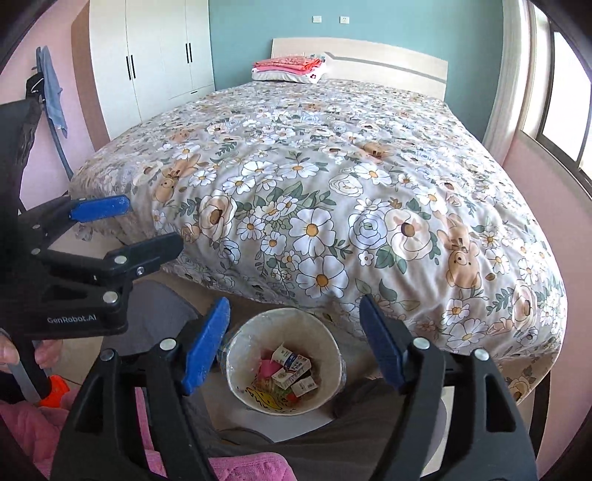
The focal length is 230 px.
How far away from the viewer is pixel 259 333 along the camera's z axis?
534 millimetres

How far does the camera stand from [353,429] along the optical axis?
0.217 metres

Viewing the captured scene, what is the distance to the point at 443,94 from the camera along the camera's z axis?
1.418 m

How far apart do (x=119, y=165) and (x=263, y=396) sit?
0.757 meters

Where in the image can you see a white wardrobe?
[155,67]

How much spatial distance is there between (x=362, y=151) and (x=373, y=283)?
0.371m

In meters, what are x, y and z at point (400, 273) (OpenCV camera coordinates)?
(0.154, 0.043, 0.297)

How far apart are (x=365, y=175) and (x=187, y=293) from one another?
2.585 ft

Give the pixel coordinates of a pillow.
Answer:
(285, 76)

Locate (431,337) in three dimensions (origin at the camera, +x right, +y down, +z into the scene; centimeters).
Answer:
(23.9, 16.1, 31.3)

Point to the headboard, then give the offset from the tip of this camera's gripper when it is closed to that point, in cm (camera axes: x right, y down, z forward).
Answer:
(389, 65), offset (89.1, -168.8, 135.5)

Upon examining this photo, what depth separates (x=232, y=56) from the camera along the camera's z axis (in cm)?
198.5

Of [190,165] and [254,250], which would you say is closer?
[254,250]

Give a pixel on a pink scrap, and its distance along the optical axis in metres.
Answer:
(268, 368), 0.598 metres

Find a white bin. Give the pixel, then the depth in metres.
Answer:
(329, 348), 0.475 metres

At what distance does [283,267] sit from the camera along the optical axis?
1.192ft

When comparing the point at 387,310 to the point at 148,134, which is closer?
the point at 387,310

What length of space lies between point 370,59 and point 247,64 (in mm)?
1410

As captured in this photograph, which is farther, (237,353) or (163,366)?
(237,353)

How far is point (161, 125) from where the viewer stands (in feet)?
2.742

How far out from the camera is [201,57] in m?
1.897

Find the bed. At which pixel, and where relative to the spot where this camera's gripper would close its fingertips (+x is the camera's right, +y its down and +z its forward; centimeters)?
[333,192], offset (6.7, -12.1, 24.1)

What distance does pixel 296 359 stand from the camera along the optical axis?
1.995 feet
